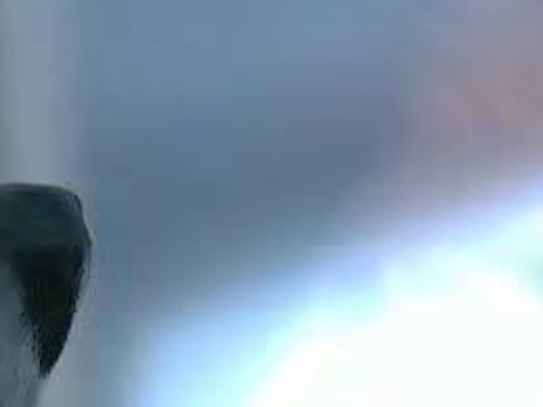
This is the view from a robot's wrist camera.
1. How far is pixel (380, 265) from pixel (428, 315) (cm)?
3.6 cm
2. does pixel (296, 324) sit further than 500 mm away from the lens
No
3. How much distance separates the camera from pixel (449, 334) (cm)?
36.0 cm
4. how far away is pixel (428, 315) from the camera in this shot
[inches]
14.5 in
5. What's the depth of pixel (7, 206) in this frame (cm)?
8.6 cm
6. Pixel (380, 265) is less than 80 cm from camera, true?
Yes
